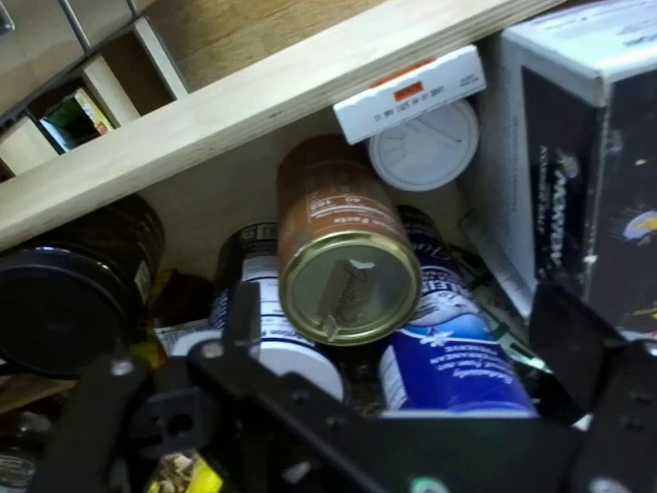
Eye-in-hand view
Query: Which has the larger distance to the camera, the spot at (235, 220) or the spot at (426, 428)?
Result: The spot at (235, 220), by depth.
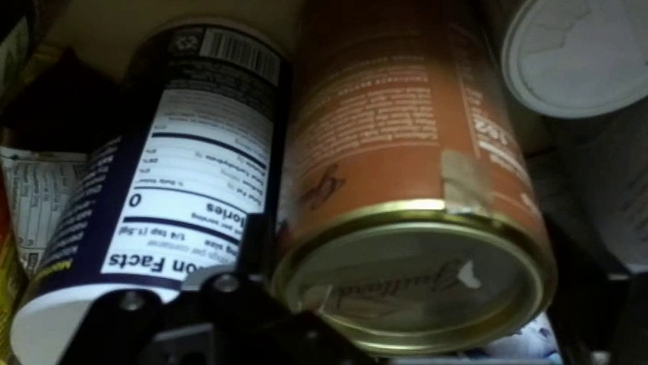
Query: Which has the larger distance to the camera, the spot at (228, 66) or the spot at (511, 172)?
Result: The spot at (228, 66), by depth.
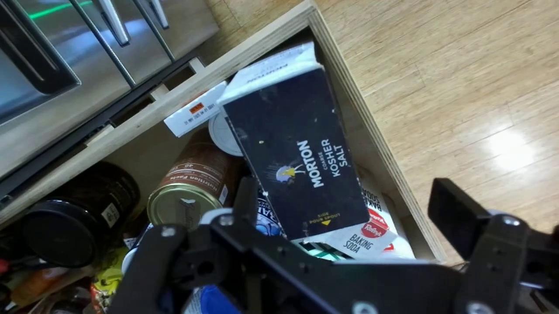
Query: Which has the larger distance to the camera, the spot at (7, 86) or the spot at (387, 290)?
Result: The spot at (7, 86), by depth.
